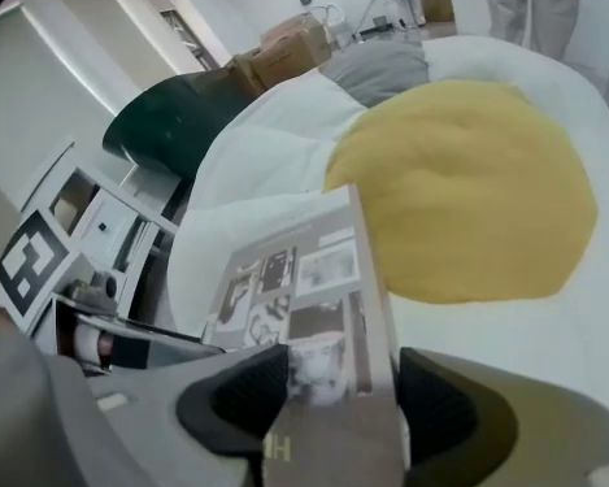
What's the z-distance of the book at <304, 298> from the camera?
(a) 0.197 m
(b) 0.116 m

b

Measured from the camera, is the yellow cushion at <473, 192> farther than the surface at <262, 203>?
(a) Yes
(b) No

b

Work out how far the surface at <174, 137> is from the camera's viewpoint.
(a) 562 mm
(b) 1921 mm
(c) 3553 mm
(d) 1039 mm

d

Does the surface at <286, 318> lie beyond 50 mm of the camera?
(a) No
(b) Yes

b

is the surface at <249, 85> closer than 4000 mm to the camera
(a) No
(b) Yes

b

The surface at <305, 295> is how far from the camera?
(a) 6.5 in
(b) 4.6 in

b

